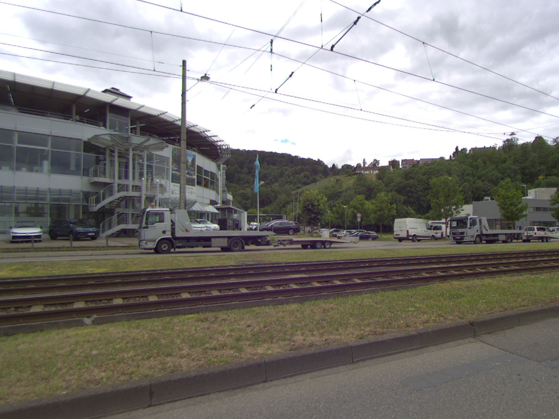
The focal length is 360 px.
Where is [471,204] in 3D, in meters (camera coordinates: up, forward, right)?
(1.08, 75.64, 41.73)

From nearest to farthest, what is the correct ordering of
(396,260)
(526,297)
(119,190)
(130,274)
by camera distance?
1. (526,297)
2. (130,274)
3. (396,260)
4. (119,190)

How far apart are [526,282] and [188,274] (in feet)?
26.6

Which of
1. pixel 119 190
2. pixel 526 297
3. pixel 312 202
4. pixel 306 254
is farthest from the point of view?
pixel 312 202

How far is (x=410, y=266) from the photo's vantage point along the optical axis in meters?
10.9

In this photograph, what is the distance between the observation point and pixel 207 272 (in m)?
11.2

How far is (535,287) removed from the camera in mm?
6844

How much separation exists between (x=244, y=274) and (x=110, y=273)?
371cm

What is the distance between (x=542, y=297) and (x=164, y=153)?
3861cm

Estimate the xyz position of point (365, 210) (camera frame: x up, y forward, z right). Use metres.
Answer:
(-0.16, 57.07, 13.83)

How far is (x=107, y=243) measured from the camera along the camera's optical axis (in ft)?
80.9

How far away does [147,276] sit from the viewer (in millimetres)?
9226

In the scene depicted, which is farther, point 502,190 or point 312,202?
point 502,190

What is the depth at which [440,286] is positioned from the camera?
24.0ft

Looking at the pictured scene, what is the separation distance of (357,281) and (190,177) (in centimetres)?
3807

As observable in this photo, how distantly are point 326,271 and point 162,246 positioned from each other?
13.5 meters

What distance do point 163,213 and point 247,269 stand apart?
1199 centimetres

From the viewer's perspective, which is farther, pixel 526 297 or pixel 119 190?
pixel 119 190

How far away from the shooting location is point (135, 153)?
3636 centimetres

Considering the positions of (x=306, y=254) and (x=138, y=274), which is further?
(x=306, y=254)

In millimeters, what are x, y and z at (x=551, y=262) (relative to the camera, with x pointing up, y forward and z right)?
(-1735, 11670, 9242)

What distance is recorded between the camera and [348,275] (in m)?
9.83

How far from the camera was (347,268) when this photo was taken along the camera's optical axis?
420 inches
